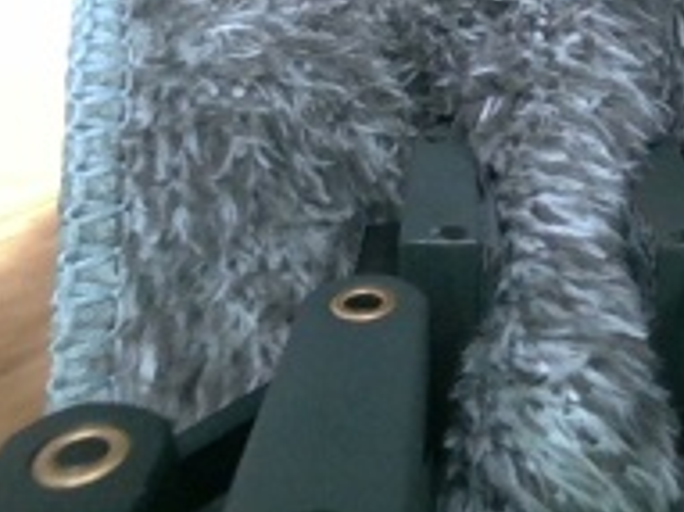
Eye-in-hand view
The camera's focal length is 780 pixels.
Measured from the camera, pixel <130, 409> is 7 cm away.
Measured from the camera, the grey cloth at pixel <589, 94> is 9 cm away.
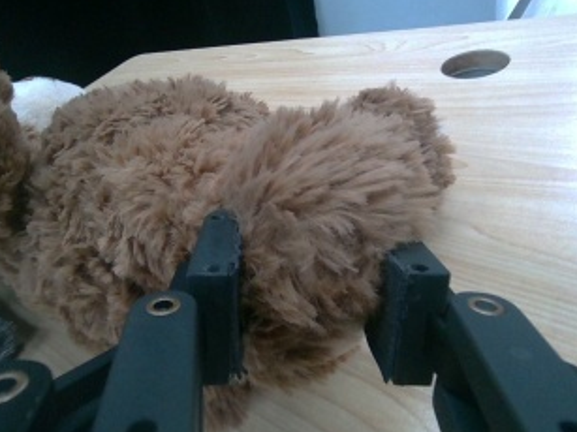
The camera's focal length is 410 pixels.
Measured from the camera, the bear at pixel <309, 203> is 9 cm away.
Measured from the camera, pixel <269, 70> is 47 cm away.
